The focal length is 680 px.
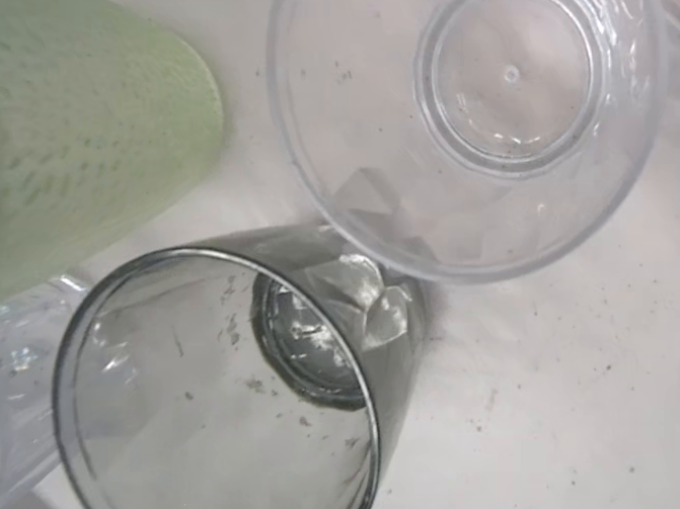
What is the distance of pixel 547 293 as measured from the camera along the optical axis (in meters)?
0.199

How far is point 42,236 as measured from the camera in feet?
0.503

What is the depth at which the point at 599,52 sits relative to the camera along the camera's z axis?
17.5 cm

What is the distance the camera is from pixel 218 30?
0.728ft

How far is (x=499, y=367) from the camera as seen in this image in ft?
0.687

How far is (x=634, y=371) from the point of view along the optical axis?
193 mm

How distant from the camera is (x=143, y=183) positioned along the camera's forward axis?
185 millimetres

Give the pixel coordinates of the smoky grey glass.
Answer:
(223, 429)
